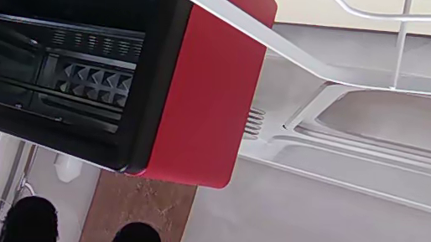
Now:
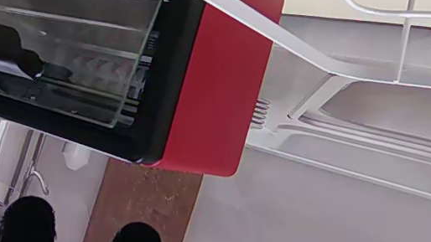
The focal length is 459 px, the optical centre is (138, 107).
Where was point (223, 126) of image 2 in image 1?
[213, 133]
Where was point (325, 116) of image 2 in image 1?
[321, 127]
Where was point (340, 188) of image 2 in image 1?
[337, 200]
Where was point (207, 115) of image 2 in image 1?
[196, 121]
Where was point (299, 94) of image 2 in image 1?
[295, 103]
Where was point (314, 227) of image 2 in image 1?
[311, 240]
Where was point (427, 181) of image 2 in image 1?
[426, 192]
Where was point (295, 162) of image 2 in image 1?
[291, 174]
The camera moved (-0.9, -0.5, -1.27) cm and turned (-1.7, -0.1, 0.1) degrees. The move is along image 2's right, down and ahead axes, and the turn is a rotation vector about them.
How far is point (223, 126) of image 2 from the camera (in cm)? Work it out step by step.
Match in image 1: (213, 133)
Lens distortion: small
Corrected for the turn = (213, 133) rotated by (1.7, 0.1, -0.1) degrees = (214, 119)
Disparity in x = 214 − 223 = -9 px, too small to triangulate
Estimated depth ≈ 35.0 cm
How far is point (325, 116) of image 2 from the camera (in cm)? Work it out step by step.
Match in image 1: (321, 127)
Lens distortion: small
Corrected for the turn = (321, 127) rotated by (1.7, 0.1, -0.1) degrees = (322, 113)
Disparity in x = 322 − 325 = -3 px, too small to triangulate
Estimated depth ≈ 50.4 cm
